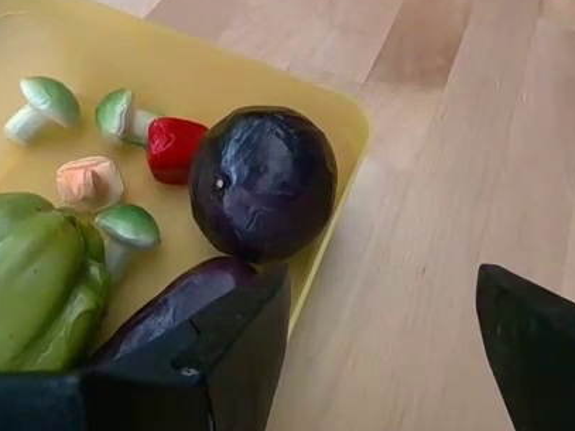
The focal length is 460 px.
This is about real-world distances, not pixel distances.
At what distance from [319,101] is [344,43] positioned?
5.9 centimetres

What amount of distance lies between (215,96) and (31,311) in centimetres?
14.8

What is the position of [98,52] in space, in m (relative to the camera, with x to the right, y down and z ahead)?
(-0.104, -0.091, 0.265)

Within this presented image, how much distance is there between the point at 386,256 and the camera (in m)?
0.228

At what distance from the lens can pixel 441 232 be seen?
0.772ft

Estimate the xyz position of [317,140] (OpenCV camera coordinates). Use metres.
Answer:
(0.013, -0.031, 0.187)

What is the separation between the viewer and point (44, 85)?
23.6 cm

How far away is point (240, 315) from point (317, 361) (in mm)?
137

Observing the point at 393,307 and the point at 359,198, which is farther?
the point at 359,198

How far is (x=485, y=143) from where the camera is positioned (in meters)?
0.262

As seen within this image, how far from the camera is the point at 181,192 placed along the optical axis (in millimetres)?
238

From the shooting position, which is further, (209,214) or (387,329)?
(387,329)

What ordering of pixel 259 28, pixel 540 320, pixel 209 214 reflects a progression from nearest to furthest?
1. pixel 540 320
2. pixel 209 214
3. pixel 259 28

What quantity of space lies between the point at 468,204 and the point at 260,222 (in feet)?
0.419

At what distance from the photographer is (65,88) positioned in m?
0.243

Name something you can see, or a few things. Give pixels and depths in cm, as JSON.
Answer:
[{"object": "purple cabbage", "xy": [263, 181], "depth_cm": 17.9}]

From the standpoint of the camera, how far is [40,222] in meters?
0.169

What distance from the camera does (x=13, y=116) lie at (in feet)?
0.826
